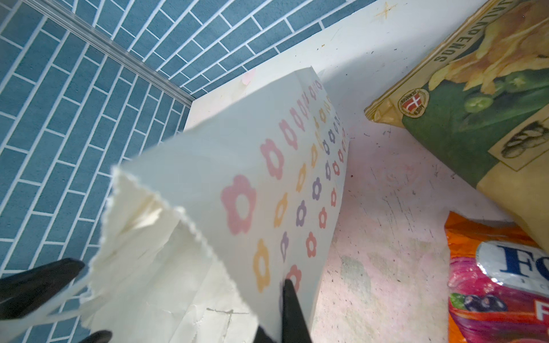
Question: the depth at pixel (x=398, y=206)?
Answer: 228 millimeters

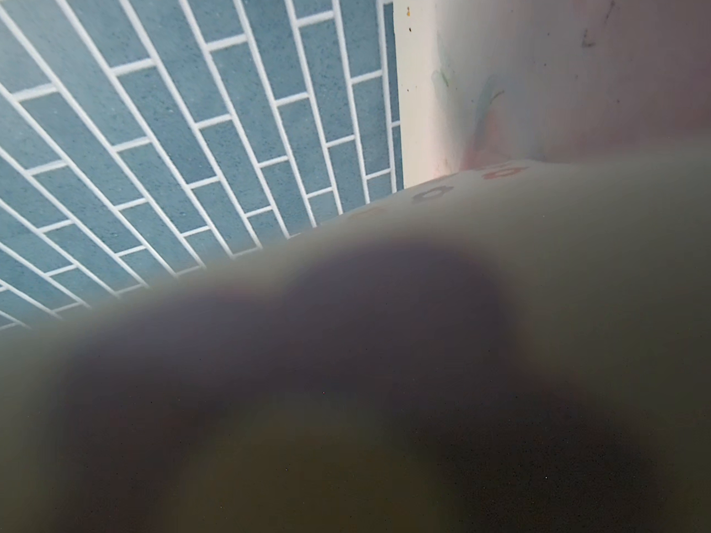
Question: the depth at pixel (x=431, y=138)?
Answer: 327 millimeters

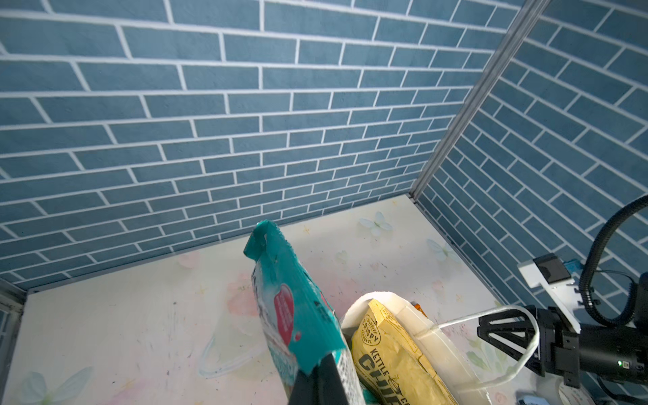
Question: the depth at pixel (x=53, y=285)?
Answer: 524 millimeters

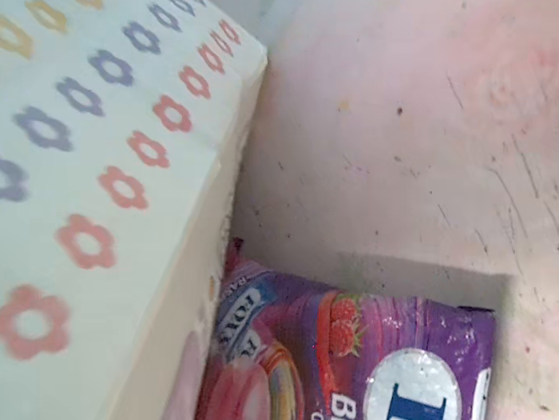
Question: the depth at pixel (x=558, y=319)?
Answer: 175 millimeters

